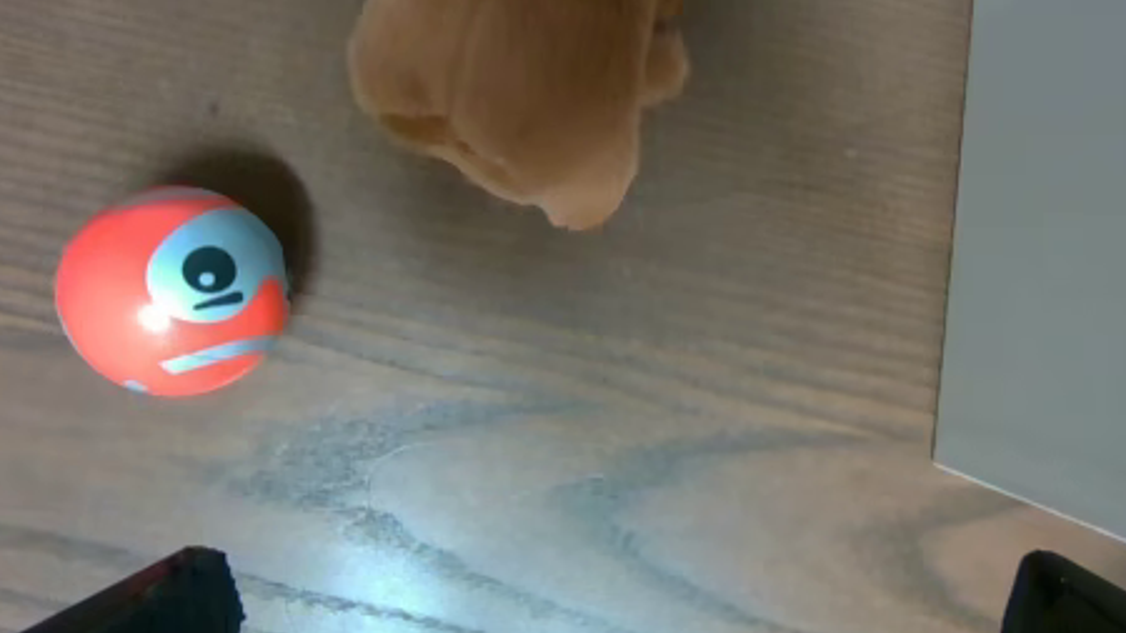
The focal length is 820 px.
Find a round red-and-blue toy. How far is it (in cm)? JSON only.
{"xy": [171, 288], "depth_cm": 20.7}
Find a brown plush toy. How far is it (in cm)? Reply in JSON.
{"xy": [516, 51], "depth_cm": 20.0}
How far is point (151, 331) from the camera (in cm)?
20.9
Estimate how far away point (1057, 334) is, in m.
0.222
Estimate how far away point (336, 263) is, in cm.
26.6
